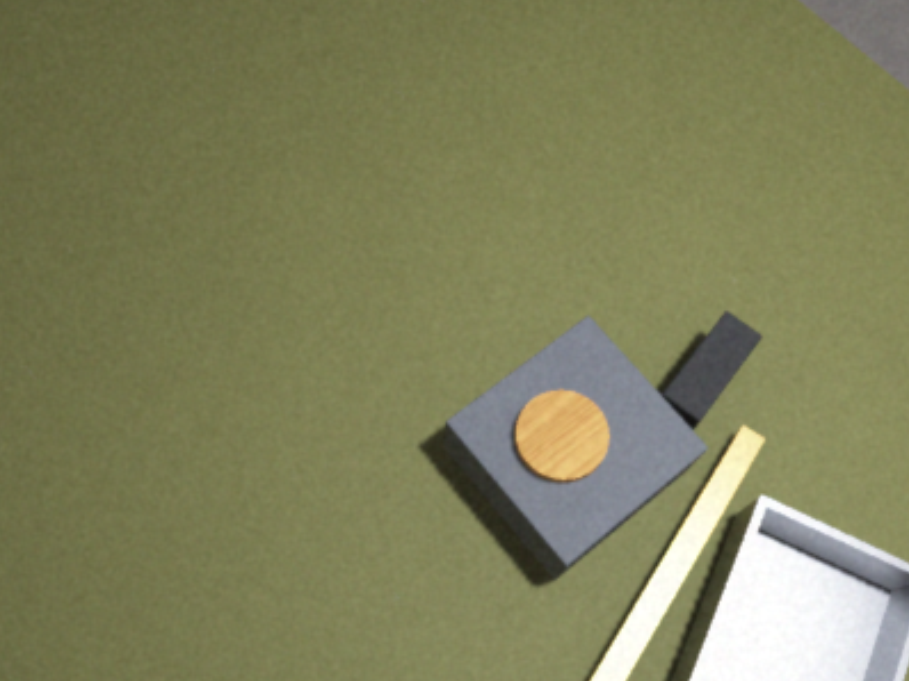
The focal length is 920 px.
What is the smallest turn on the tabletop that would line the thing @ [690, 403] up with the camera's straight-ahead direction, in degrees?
35
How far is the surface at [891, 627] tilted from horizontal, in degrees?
89
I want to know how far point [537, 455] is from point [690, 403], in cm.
8.6
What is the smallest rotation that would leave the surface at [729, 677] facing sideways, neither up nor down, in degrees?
90
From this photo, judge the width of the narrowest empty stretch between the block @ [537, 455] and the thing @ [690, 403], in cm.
0.4
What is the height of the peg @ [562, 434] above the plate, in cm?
0.7
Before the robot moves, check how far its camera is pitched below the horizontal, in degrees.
66
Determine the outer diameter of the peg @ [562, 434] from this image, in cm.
4.4
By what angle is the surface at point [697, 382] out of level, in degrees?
0
